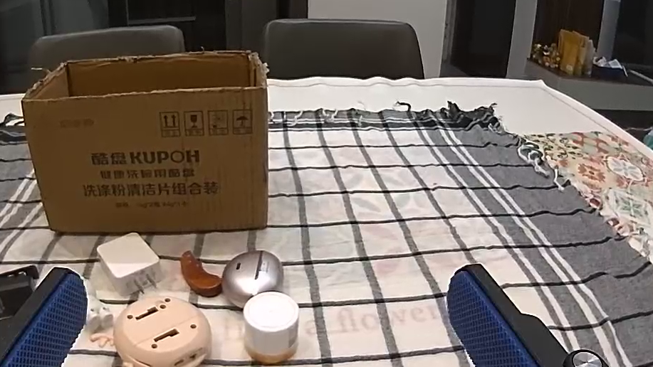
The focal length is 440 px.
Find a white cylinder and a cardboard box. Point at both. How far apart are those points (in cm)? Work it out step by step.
White cylinder: at (268, 314), depth ≈ 29.4 cm
Cardboard box: at (149, 144), depth ≈ 38.7 cm
Difference in the image plane ≈ 16.0 cm
Depth difference = 38.7 - 29.4 = 9.3 cm
Distance = sqrt(difference in the image plane^2 + depth difference^2) = sqrt(16.0^2 + 9.3^2) = 18.5 cm
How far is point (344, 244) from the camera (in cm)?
42.2
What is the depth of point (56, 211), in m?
0.411
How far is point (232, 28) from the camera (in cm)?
192.8
